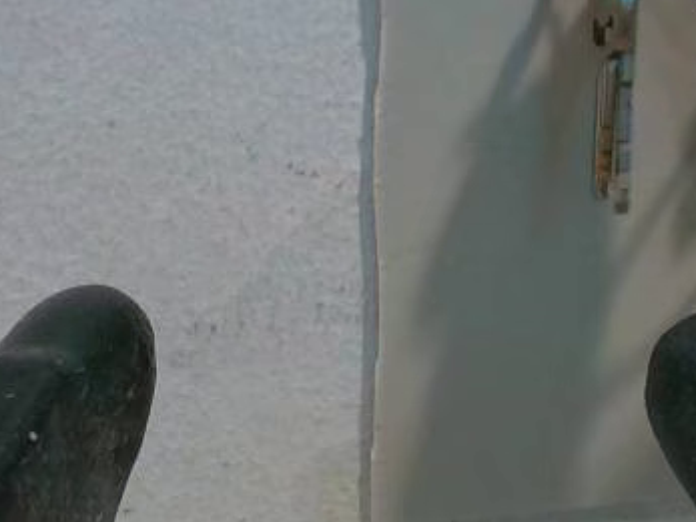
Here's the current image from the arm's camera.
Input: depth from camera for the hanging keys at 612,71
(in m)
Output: 0.20 metres
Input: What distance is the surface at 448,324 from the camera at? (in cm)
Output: 22 centimetres
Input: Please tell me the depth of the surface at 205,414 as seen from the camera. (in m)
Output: 0.22 metres
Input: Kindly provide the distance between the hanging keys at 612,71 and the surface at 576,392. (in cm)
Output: 9 centimetres
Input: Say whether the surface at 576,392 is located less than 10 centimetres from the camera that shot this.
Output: no
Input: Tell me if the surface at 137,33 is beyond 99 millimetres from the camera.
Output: yes
